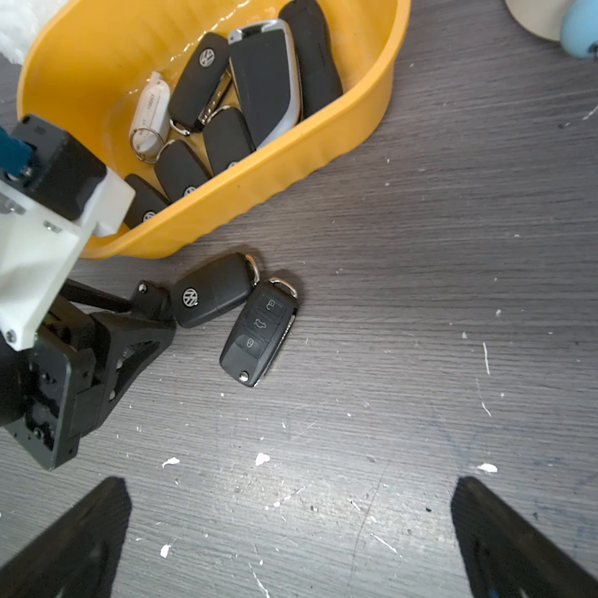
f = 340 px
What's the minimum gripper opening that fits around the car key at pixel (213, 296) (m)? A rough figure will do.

around 0.04 m

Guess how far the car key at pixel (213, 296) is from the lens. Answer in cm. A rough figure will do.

around 23 cm

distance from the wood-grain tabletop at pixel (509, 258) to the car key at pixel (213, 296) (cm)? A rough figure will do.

around 18 cm

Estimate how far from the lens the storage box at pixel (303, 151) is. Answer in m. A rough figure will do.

around 0.18 m

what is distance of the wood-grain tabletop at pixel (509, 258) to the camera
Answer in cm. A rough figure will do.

around 19 cm

